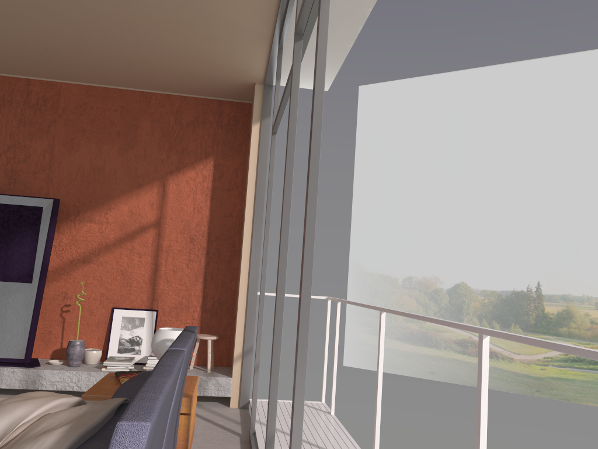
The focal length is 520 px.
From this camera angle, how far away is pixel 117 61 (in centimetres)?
488

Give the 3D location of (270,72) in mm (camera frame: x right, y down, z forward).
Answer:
(-270, -1418, 4845)

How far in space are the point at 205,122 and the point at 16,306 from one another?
2.61 metres

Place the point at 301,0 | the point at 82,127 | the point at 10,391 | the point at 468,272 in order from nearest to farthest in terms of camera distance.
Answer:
1. the point at 301,0
2. the point at 10,391
3. the point at 82,127
4. the point at 468,272

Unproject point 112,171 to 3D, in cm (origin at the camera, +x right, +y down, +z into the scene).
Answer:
(-197, -56, 548)

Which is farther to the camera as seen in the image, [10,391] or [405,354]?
[405,354]

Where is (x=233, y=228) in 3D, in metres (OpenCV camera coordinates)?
(-0.70, 0.05, 5.60)

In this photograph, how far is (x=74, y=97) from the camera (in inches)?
217

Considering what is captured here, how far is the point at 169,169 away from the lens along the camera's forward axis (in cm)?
556

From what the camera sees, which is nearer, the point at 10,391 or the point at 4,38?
the point at 4,38

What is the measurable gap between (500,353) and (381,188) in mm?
8237

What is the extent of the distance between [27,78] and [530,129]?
1869 cm

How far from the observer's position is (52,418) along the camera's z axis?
59.6 inches

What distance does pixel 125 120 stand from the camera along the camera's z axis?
5.55 metres

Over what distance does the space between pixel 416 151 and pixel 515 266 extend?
6229 mm

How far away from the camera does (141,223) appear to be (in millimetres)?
5470

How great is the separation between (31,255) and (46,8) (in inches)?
87.7

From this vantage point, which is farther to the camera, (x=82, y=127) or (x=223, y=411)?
(x=82, y=127)

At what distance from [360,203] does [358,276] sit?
3289 millimetres

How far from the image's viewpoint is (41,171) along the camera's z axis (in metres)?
5.38

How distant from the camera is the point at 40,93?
17.9ft

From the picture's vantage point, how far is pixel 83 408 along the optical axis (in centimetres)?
156

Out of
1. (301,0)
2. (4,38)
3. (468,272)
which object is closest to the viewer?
(301,0)
